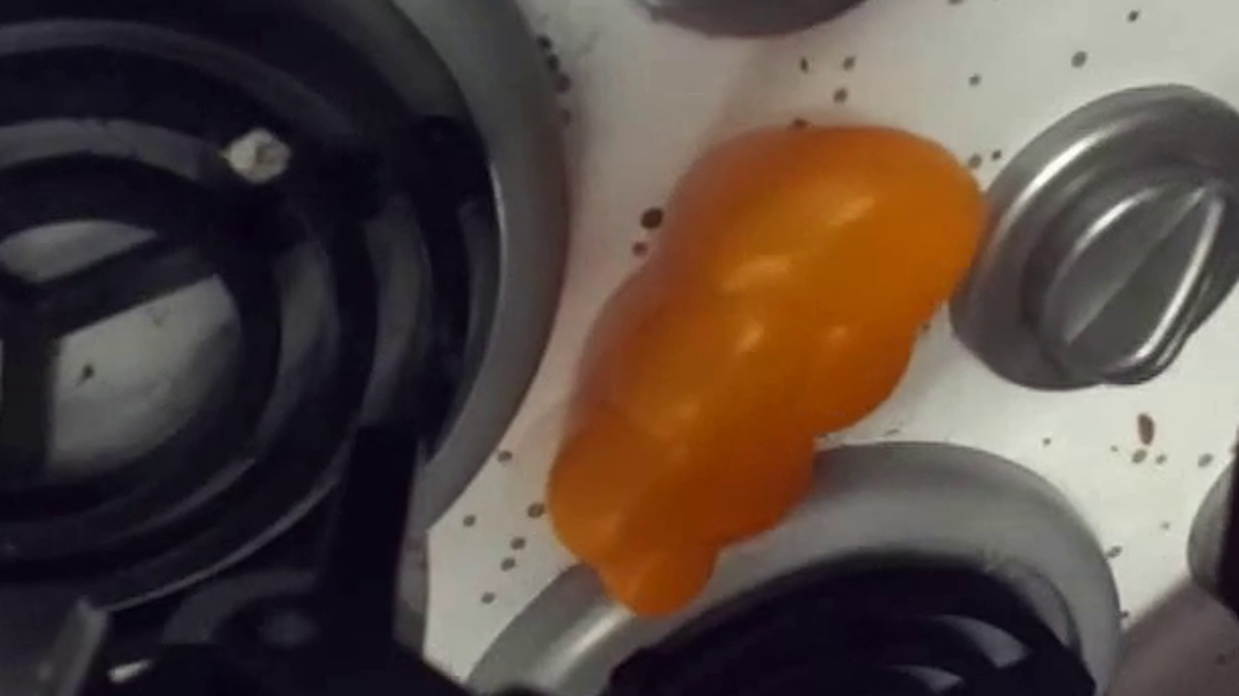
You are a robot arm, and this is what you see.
To move the knob away from the middle of the image, do I slide it left or right?
right
Turning the camera which way, right or left, would fail to move the knob toward the centre of the frame?
left
